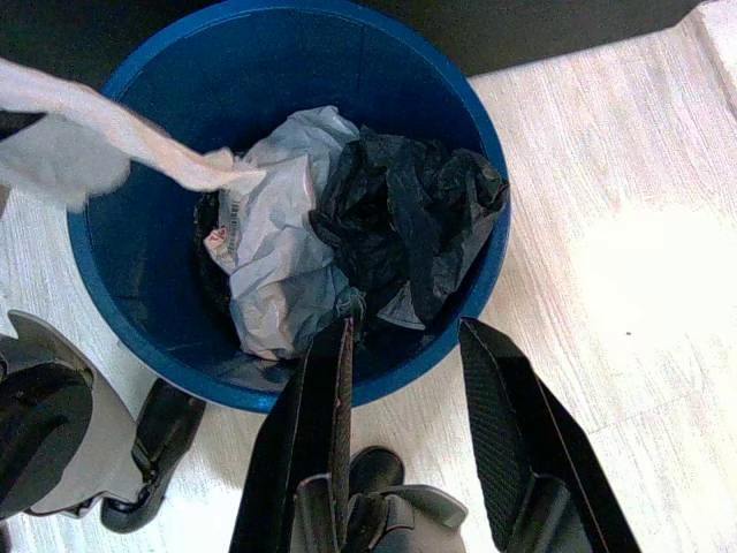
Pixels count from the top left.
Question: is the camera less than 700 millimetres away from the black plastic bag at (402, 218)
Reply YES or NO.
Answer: YES

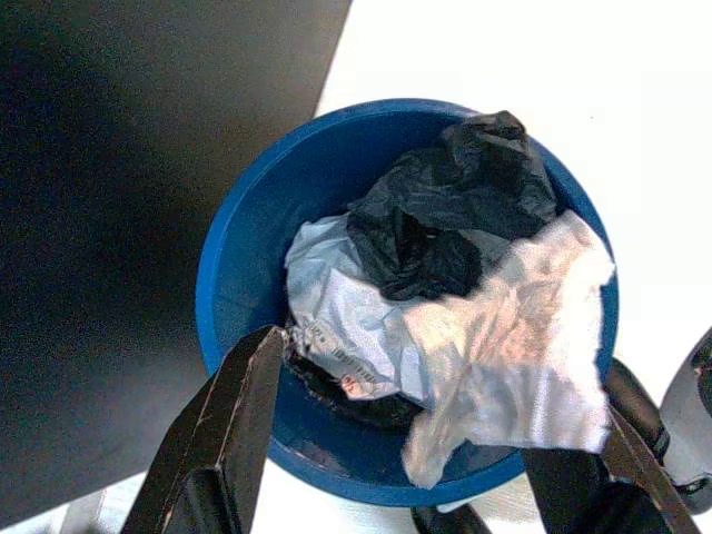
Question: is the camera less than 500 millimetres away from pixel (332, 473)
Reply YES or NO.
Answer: YES

